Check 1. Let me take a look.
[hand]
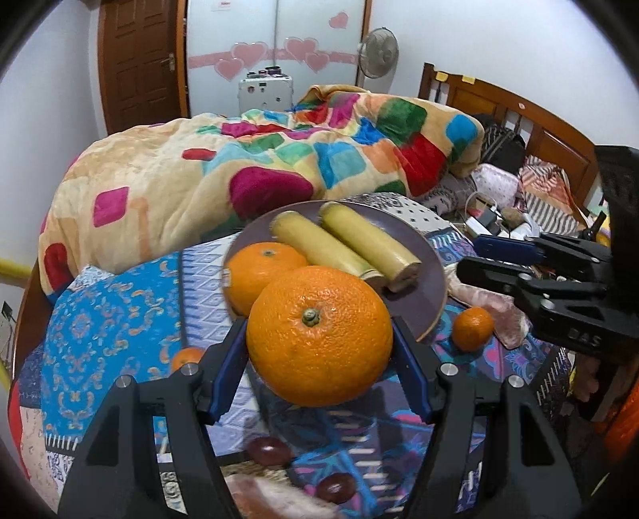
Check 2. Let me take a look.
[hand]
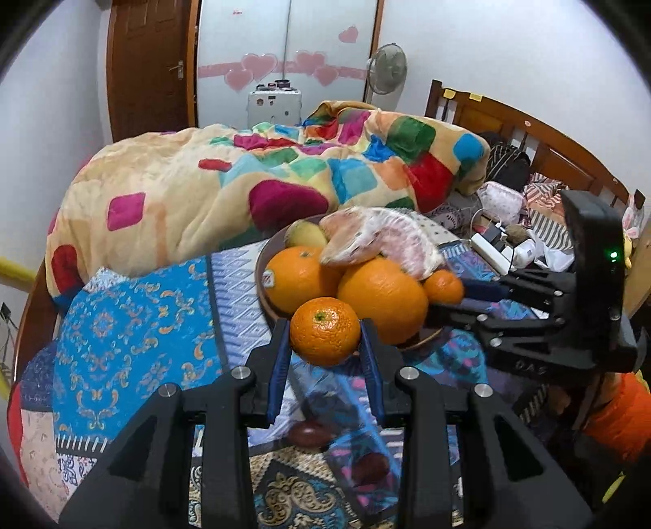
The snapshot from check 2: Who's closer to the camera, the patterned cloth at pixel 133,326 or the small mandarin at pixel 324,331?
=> the small mandarin
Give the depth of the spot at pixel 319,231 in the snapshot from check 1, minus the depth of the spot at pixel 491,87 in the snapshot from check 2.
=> -72.0 centimeters
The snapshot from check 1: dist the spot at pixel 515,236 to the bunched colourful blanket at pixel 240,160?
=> 73.2 centimeters
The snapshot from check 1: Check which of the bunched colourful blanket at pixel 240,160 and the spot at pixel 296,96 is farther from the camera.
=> the spot at pixel 296,96
